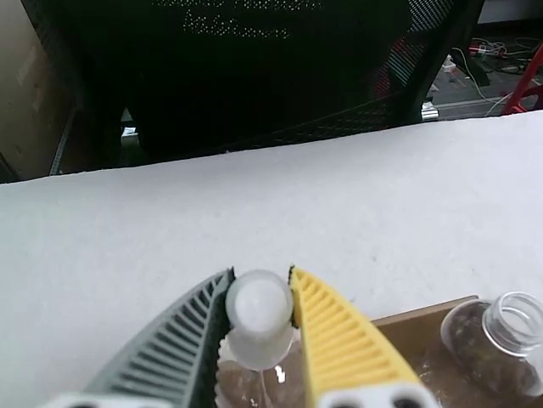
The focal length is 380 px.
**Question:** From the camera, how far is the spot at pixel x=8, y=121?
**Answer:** 108.4 cm.

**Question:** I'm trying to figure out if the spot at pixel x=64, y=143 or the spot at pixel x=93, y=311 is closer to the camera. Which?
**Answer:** The spot at pixel x=93, y=311.

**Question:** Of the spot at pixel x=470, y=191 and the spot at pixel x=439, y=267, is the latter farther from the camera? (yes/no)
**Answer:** No.

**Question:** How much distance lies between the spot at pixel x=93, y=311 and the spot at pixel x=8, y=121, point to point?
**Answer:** 108.4 cm.

